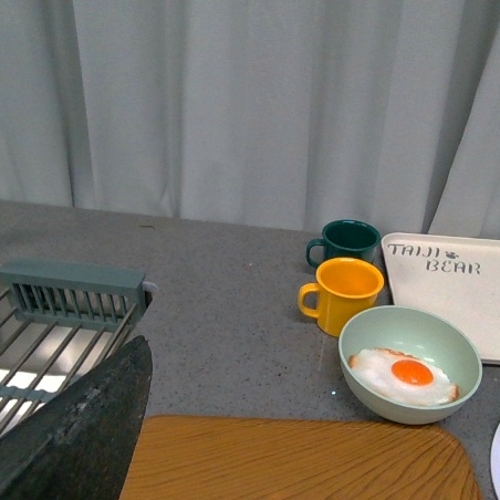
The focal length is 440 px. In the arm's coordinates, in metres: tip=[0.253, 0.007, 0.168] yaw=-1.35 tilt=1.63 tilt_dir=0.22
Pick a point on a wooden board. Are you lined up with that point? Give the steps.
Wooden board: pixel (292, 475)
Spot straight below the gripper: below the image
Error right in the image ≈ -0.001 m
Error up in the image ≈ 0.162 m
Image right, in the arm's axes = (cos(yaw), sin(yaw)) = (cos(-1.35), sin(-1.35)) = (0.219, -0.976)
Image up, in the arm's axes = (-sin(yaw), cos(yaw)) = (0.976, 0.219)
Move = error right × image right + error up × image up = -0.001 × (0.219, -0.976) + 0.162 × (0.976, 0.219) = (0.158, 0.036) m
Goal = tip + move = (0.253, 0.007) + (0.158, 0.036) = (0.411, 0.043) m
Distance to move = √(0.158² + 0.036²) = 0.162 m
Lined up (within 0.02 m)? 0.162 ≥ 0.02, so no
